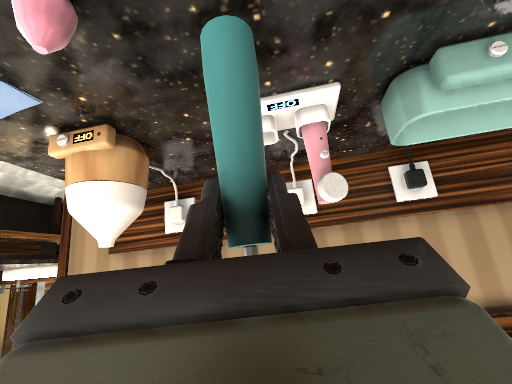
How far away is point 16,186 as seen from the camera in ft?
8.373

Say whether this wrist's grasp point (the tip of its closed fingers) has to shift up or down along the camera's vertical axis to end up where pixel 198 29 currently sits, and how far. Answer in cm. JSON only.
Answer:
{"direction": "up", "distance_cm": 15.6}

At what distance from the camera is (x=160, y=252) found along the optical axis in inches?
26.62

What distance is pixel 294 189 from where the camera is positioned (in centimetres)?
59.5

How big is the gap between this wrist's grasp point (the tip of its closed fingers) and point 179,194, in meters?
0.556

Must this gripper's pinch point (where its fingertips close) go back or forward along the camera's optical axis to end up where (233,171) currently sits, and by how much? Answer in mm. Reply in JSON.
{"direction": "back", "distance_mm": 26}

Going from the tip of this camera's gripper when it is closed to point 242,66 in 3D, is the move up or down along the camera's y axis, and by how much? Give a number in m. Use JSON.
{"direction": "up", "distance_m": 0.072}

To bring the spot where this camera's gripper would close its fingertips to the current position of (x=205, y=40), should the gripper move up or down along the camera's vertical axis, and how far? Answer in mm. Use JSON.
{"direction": "up", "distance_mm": 93}

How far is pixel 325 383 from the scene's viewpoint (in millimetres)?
46

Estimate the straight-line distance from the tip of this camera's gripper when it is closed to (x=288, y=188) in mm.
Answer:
467

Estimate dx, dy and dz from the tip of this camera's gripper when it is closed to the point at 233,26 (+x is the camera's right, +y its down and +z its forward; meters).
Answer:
(-0.007, -0.100, -0.005)

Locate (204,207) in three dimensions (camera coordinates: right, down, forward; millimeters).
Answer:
(-25, 8, 127)

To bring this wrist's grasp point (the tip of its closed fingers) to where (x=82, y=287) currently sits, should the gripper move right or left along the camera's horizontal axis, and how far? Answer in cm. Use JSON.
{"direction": "left", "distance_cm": 4.2}

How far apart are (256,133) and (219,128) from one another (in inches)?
0.83

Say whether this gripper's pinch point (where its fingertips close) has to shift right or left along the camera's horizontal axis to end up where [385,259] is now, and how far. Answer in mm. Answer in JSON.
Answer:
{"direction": "right", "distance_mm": 43}

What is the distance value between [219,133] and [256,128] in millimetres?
21

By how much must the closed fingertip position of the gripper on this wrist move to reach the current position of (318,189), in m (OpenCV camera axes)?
(0.091, -0.001, 0.180)

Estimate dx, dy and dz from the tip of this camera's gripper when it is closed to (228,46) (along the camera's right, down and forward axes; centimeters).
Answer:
(-0.9, -8.5, -1.0)

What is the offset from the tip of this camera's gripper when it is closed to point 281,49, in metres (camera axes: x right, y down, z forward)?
(0.035, -0.156, 0.121)

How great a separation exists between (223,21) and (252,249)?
0.138m
